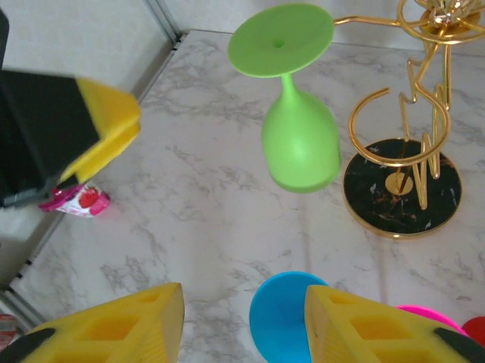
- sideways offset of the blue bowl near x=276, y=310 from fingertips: Right: 3.0 centimetres
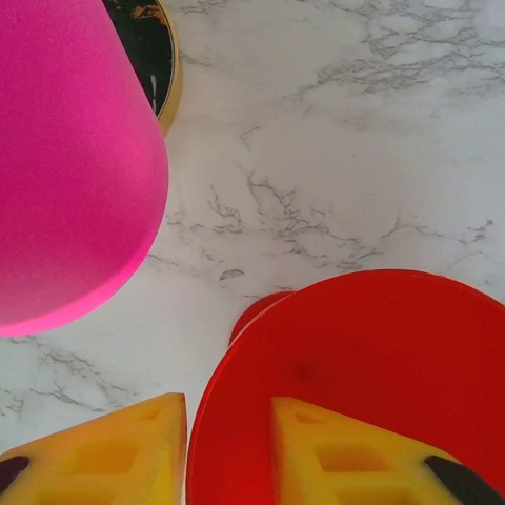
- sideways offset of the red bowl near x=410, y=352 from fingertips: Right: 4.4 centimetres
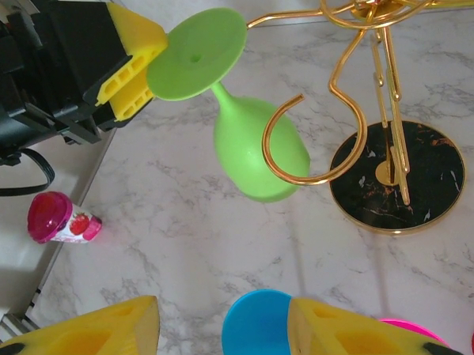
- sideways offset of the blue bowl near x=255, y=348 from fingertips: Right: 2.7 centimetres
